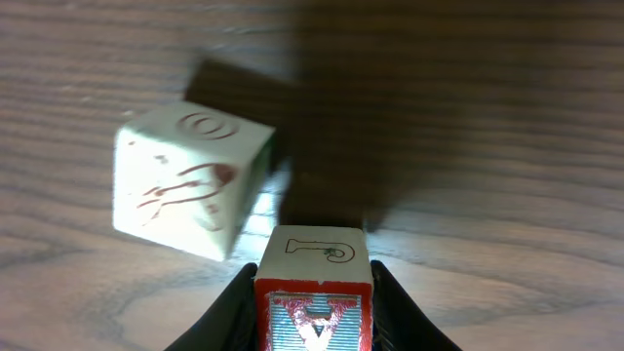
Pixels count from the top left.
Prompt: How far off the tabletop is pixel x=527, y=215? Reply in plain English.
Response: Measured up from the tabletop, pixel x=527, y=215 is at 0.0 cm.

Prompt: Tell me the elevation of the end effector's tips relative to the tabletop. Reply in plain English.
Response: To bring its tips level with the tabletop, the hand must descend 2.0 cm.

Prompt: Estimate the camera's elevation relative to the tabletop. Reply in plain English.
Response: The camera is 9.3 cm above the tabletop.

